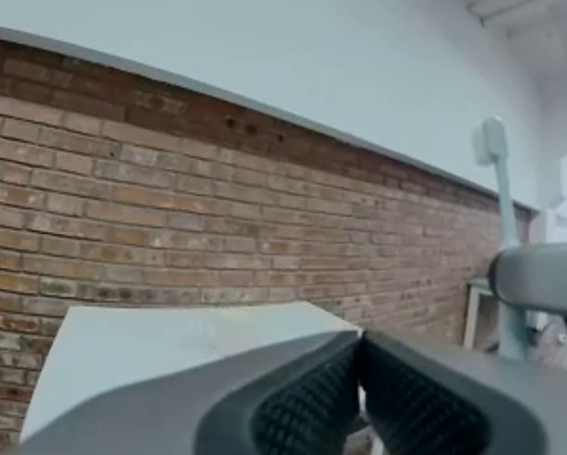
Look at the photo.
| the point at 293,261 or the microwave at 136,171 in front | Microwave not found |
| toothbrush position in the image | 495,139 |
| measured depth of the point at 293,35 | 0.855 meters |
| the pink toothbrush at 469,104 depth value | No pink toothbrush in this image |
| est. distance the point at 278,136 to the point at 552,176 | 2.989 meters |
